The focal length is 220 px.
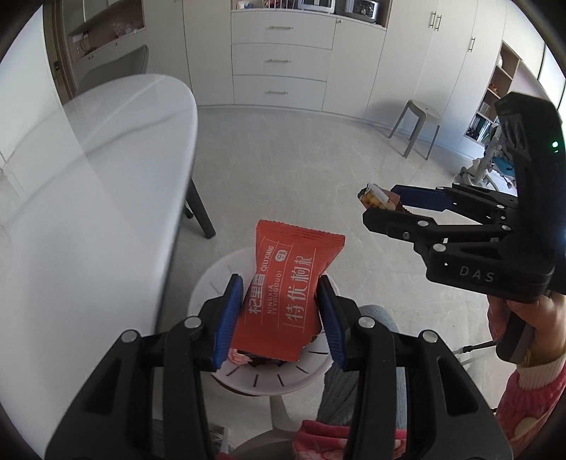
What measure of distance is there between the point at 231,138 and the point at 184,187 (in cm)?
146.1

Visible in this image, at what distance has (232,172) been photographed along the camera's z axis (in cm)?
125.3

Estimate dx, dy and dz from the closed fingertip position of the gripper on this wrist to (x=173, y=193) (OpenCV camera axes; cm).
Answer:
(-8.4, -6.4, 2.7)

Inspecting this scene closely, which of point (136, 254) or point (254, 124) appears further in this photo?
point (254, 124)

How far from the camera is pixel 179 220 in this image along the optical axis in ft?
0.489

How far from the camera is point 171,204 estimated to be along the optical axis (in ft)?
0.497

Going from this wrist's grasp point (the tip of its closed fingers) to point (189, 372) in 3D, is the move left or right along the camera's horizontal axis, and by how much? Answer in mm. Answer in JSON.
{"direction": "left", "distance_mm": 26}

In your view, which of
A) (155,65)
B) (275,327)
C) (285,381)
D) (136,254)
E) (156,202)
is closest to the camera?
(275,327)

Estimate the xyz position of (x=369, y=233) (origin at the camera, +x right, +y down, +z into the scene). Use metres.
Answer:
(0.473, 0.011, 1.079)

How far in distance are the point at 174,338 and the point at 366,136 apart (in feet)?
6.271

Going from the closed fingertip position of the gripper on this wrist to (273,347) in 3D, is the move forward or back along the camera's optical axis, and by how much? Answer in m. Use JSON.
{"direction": "back", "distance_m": 0.030}

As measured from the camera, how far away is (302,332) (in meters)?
0.099

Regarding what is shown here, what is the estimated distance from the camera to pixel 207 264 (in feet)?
3.038

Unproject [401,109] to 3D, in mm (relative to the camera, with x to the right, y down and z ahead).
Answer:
(1088, -1080, 1496)

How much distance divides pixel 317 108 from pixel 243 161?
0.909m

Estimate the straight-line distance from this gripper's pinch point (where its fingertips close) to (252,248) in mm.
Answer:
261

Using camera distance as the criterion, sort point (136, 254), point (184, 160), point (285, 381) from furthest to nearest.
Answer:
point (285, 381) > point (184, 160) > point (136, 254)

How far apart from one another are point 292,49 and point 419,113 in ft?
3.508

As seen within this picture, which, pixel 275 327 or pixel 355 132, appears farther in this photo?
pixel 355 132

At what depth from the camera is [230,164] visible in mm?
1290

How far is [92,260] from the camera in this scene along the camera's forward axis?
0.392ft

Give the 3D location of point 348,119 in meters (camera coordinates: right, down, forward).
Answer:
(0.633, -1.008, 1.720)

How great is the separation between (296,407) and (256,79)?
211.9 cm

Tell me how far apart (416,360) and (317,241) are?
0.088m

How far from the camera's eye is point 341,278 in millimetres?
935

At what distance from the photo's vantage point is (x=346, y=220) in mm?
1106

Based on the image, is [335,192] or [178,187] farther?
[335,192]
